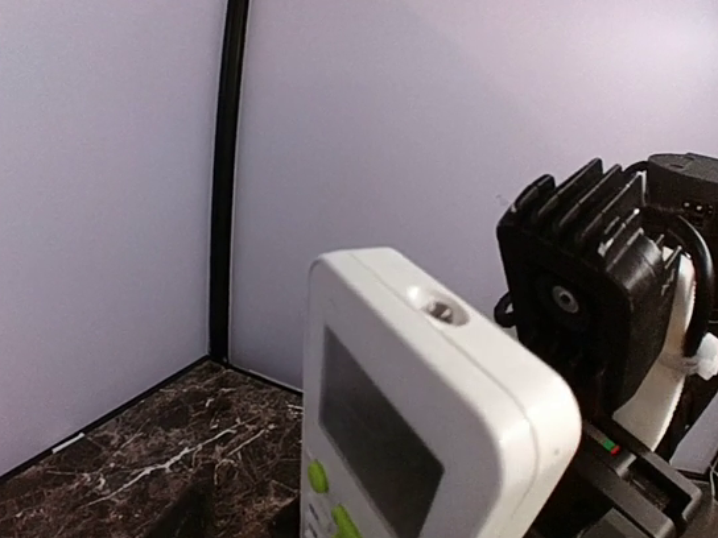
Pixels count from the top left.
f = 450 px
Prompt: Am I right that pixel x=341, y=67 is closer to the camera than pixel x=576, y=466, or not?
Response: Nope

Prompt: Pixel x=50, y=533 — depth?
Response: 39.2 centimeters

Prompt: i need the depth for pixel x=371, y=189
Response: 73.7 centimeters

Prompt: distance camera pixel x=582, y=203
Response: 8.5 centimeters

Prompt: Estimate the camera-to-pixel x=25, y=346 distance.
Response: 49.5 centimeters

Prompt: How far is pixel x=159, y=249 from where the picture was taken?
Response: 72.5 centimeters

